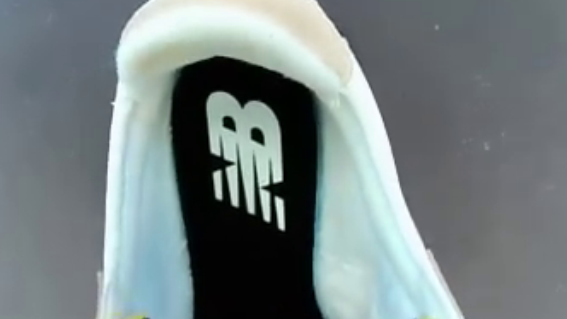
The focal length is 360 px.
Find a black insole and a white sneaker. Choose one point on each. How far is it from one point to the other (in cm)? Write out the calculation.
Black insole: at (245, 135), depth ≈ 14.3 cm
White sneaker: at (263, 243), depth ≈ 15.5 cm
Gap in the image plane ≈ 4.5 cm
Depth gap = 15.5 - 14.3 = 1.2 cm
Total distance = √(gap in the image plane² + depth gap²) = √(4.5² + 1.2²) = 4.7 cm
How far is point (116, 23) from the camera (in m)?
0.177
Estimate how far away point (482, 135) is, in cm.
17.8
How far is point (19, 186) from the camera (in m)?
0.203
